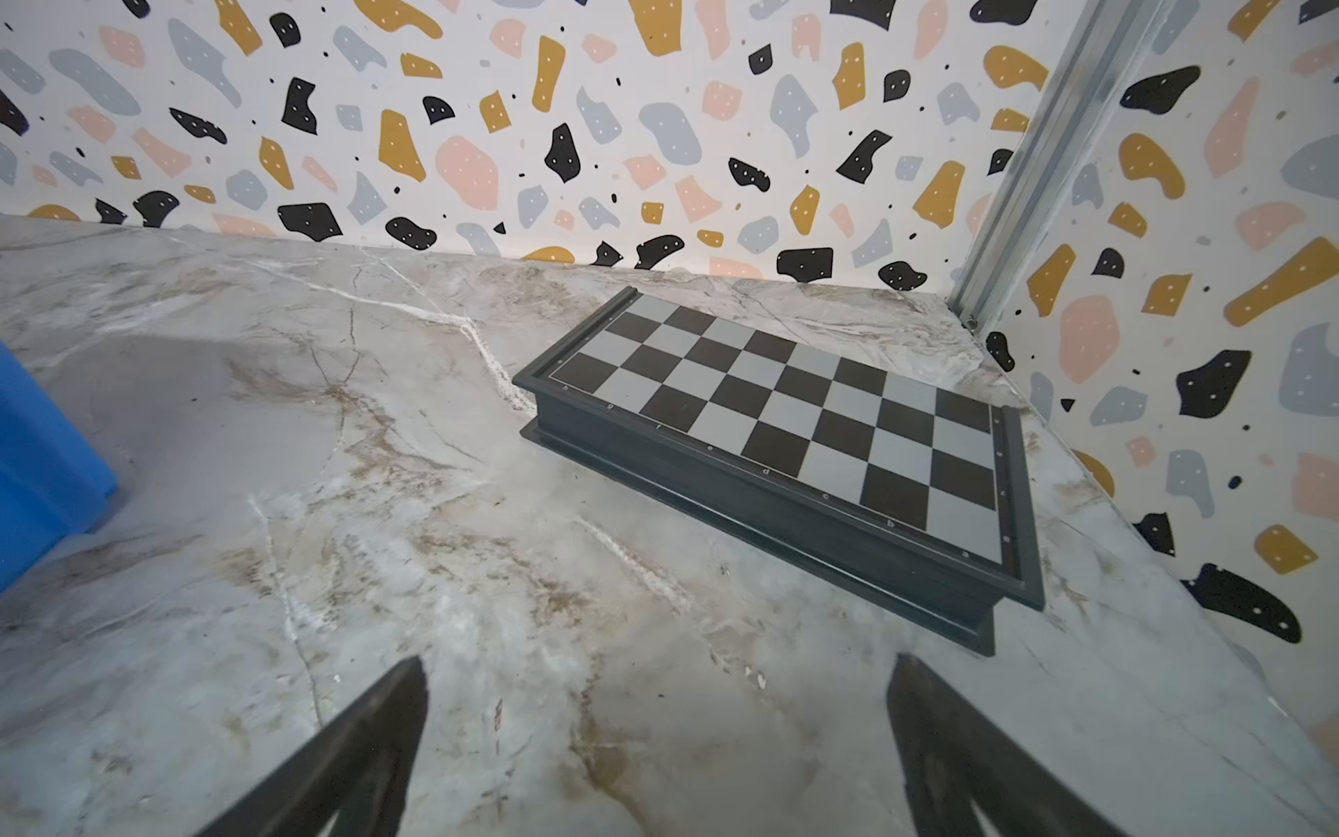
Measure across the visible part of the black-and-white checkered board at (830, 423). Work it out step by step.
Actual size: about 22.0 cm
Endpoints: (593, 334), (999, 487)
Apparent size = sqrt((999 - 593)^2 + (487 - 334)^2) = 434 px
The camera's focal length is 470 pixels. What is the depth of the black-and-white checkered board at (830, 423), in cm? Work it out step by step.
Distance = focal length * actual size / apparent size = 470 * 22.0 / 434 = 23.8 cm
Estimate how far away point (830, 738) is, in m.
0.169
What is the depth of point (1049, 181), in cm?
39.2
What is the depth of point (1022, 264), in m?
0.428
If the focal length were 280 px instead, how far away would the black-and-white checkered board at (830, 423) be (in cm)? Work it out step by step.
Distance = focal length * actual size / apparent size = 280 * 22.0 / 434 = 14.2 cm
